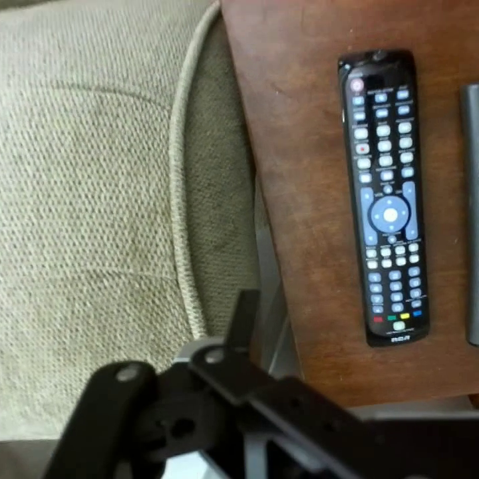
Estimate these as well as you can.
- From end to end, how long is the remote?
A: 206 mm
B: 28 mm
C: 106 mm
D: 55 mm
- A: 206 mm
- Let's figure out how wide the remote is.
A: 97 mm
B: 22 mm
C: 46 mm
- C: 46 mm
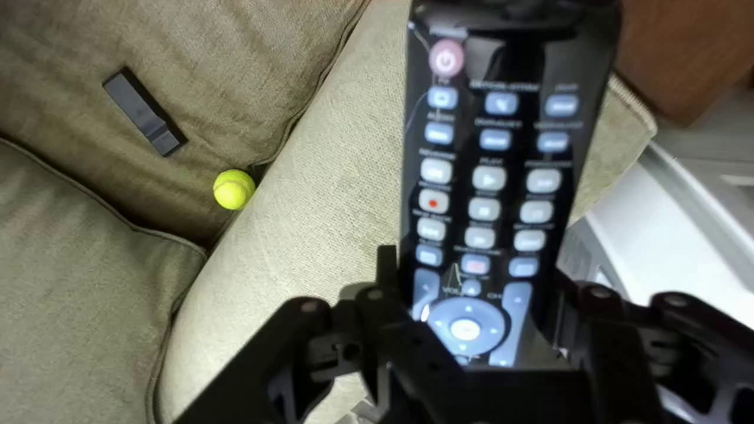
- Let's figure out how wide the dark gadget is.
A: 48 mm
B: 124 mm
C: 77 mm
- A: 48 mm
